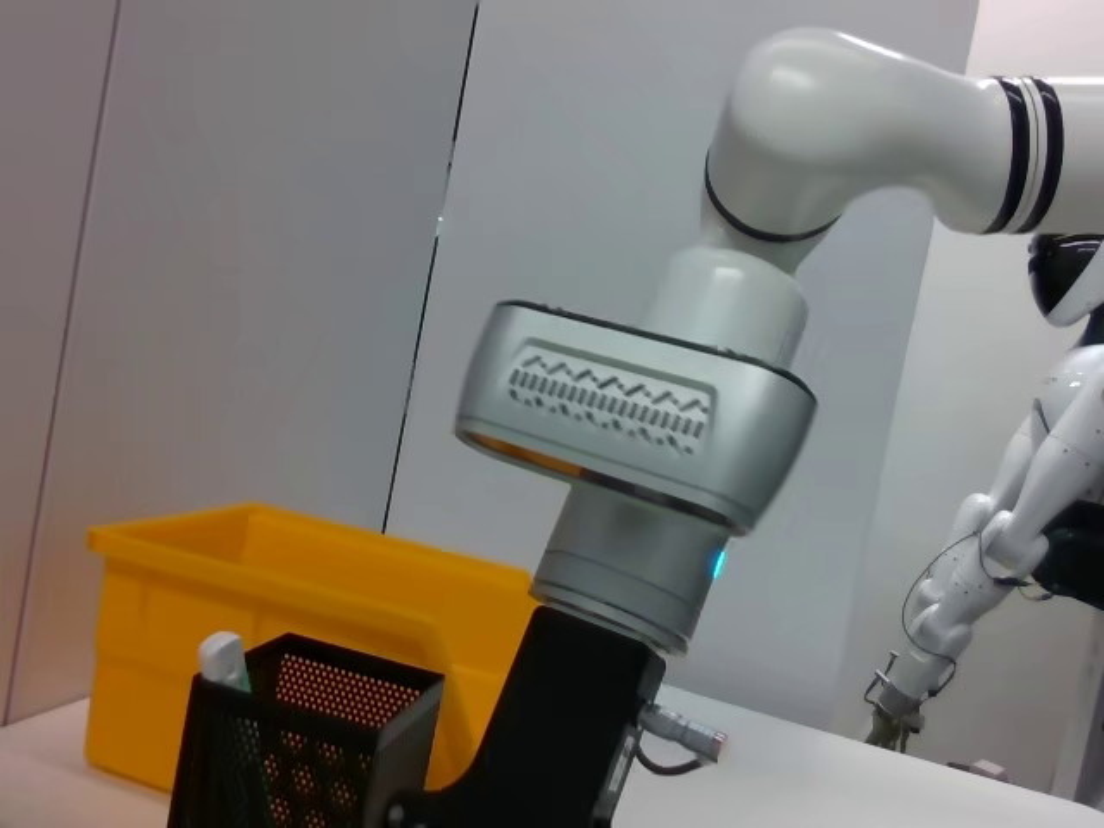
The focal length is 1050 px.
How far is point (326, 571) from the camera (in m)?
0.610
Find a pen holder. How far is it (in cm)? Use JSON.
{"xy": [309, 740], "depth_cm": 36.1}
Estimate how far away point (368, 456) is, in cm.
88.5
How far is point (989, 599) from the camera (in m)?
1.815
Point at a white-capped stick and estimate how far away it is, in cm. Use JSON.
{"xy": [225, 659], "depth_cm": 37.3}
